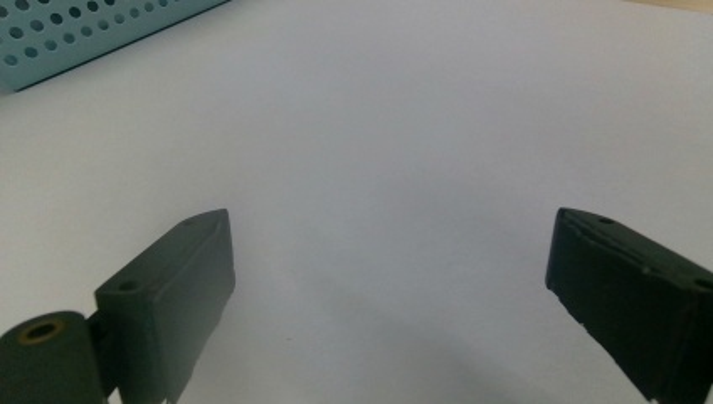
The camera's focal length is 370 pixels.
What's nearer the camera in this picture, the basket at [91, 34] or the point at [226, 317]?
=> The point at [226, 317]
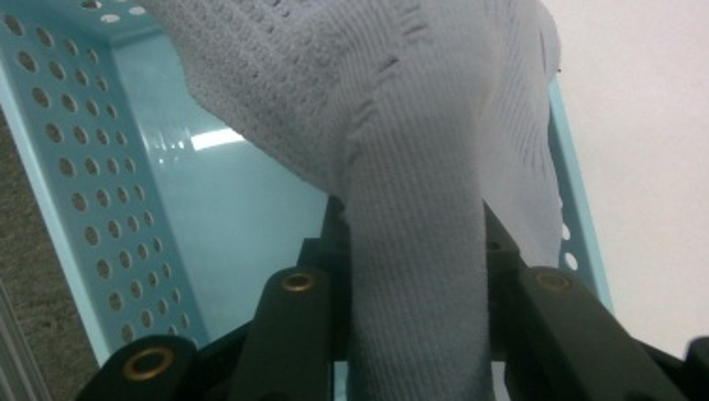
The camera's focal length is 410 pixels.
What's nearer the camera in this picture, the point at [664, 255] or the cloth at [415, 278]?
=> The cloth at [415, 278]
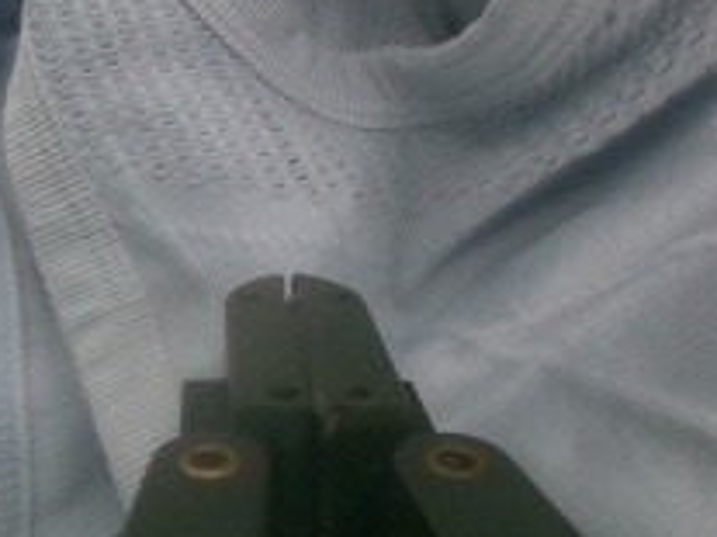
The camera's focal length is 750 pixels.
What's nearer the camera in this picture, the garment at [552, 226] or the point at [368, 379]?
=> The point at [368, 379]
